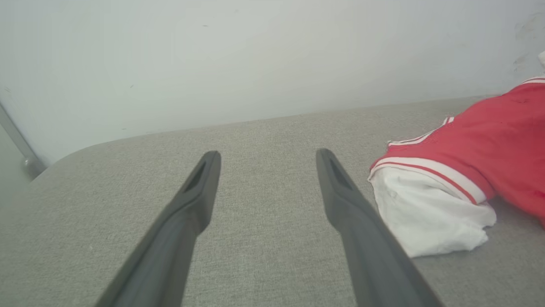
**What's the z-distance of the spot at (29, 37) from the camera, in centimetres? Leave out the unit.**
50.1

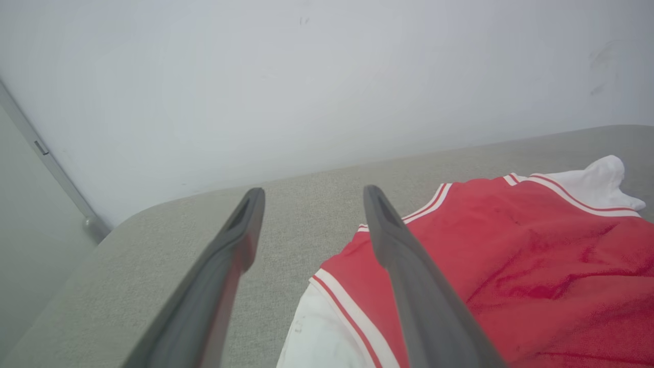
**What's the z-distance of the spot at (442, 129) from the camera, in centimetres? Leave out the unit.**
63.1

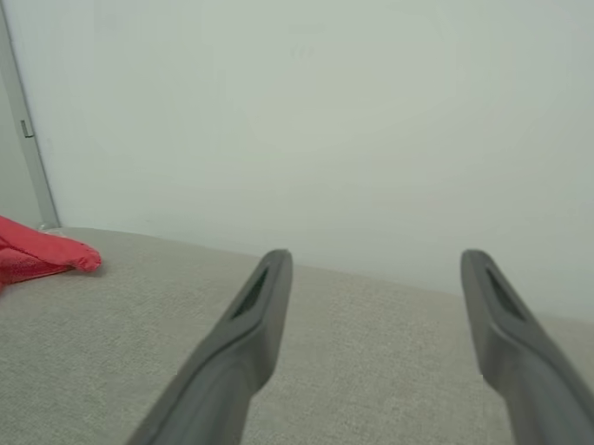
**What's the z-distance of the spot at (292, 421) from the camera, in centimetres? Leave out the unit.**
28.2

